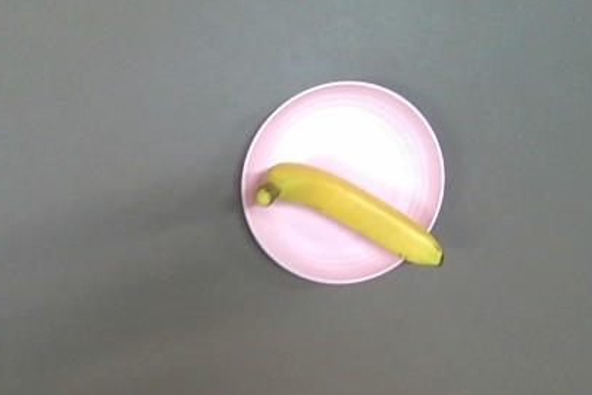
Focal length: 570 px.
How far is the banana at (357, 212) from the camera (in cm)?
54.2
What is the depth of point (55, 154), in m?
0.58
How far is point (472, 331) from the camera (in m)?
0.61
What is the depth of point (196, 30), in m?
0.55
